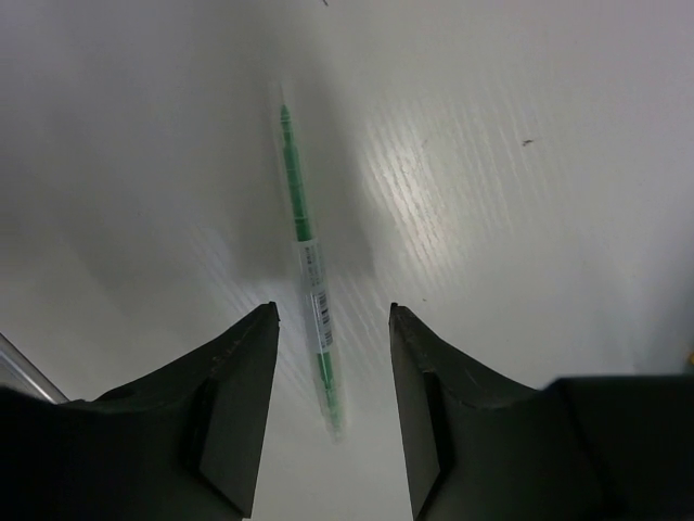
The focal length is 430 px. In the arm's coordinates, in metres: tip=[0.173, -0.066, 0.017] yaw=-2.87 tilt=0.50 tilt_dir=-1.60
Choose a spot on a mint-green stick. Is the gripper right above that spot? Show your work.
Mint-green stick: pixel (315, 284)
Spot straight below the gripper: (326, 290)
Gap right in the image: about -0.004 m
Gap up in the image: about 0.003 m
Image right, in the arm's axes = (cos(yaw), sin(yaw)) = (cos(-2.87), sin(-2.87)) = (-0.963, -0.268)
Image up, in the arm's axes = (-sin(yaw), cos(yaw)) = (0.268, -0.963)
Move = gap right * image right + gap up * image up = -0.004 * (-0.963, -0.268) + 0.003 * (0.268, -0.963) = (0.005, -0.002) m
New position = tip + move = (0.173, -0.066) + (0.005, -0.002) = (0.178, -0.068) m
Distance to move = sqrt(0.005^2 + (-0.002)^2) = 0.005 m
Lined up (within 0.02 m)? 0.005 < 0.02, so yes
